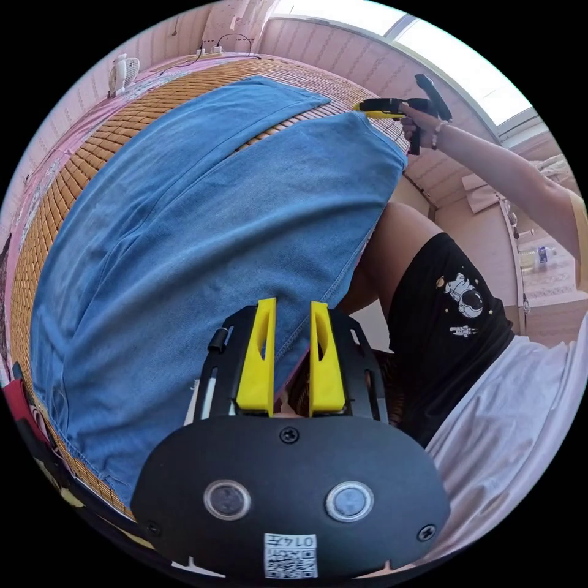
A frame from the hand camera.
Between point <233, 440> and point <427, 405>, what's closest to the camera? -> Of point <233, 440> and point <427, 405>, the shallower in depth is point <233, 440>.
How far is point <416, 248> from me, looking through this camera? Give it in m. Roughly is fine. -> The camera sees point <416, 248> at a depth of 0.26 metres.
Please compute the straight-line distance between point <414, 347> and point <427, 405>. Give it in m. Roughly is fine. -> The Euclidean distance from point <414, 347> to point <427, 405> measures 0.11 metres.
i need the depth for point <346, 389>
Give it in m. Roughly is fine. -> The camera is separated from point <346, 389> by 0.07 metres.
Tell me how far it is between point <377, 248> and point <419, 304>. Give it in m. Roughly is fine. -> Taking depth into account, point <377, 248> and point <419, 304> are 0.14 metres apart.
